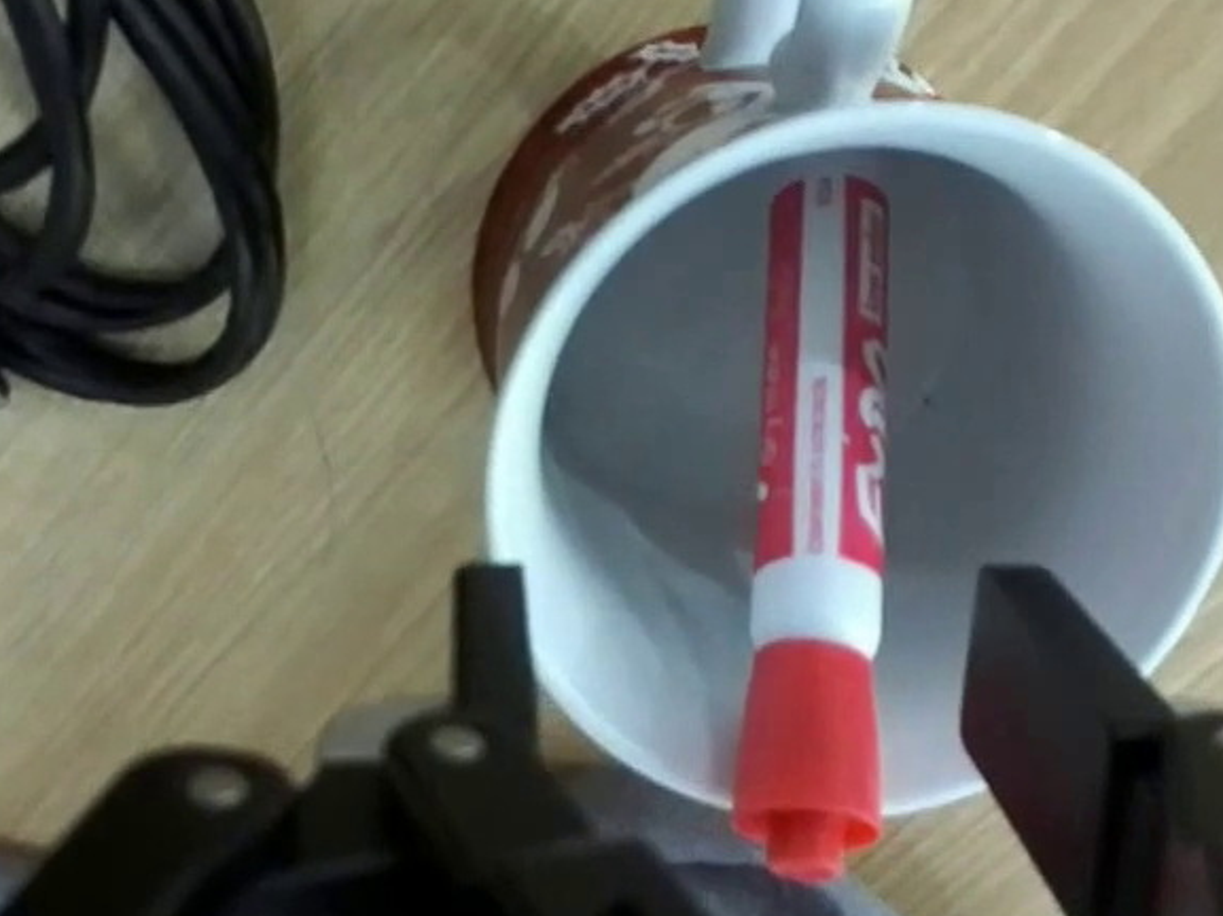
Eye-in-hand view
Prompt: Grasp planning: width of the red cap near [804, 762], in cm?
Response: 1.6

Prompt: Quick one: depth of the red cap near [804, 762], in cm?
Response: 18.4

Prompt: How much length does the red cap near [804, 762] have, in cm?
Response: 2.9

